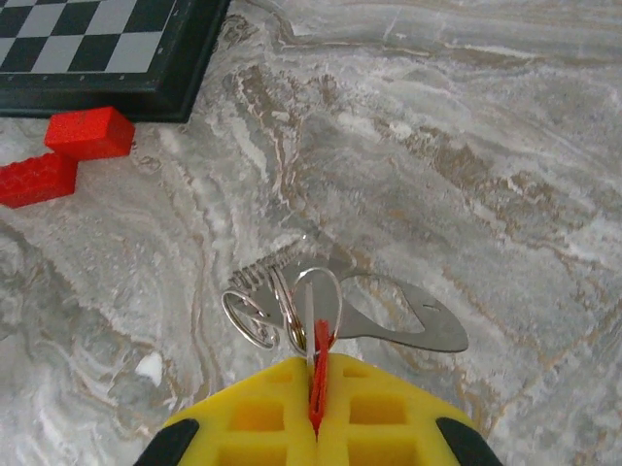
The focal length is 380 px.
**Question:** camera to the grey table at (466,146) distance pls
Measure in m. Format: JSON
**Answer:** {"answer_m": 0.253}

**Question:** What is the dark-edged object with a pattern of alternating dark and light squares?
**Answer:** It appears to be a chessboard or draughts board.

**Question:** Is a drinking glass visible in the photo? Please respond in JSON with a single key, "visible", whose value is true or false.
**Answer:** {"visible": false}

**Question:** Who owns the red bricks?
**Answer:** The photo cannot show this.

